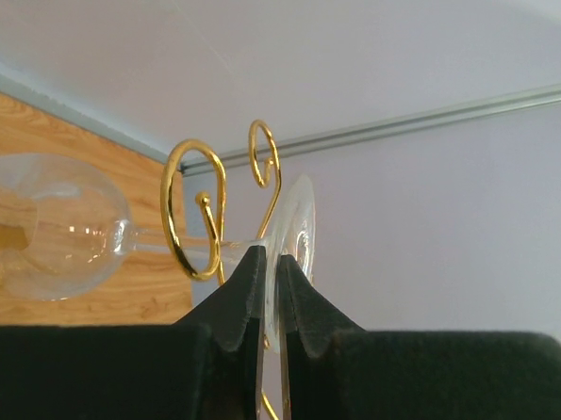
50 in — is the spot at pixel column 345, row 65 closer than that to the camera? Return JSON. Answer: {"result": true}
20 in — is the spot at pixel column 192, row 206 closer than that to the camera? Return JSON. Answer: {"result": false}
49 in — is the spot at pixel column 142, row 80 closer than that to the camera? Return JSON. Answer: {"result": true}
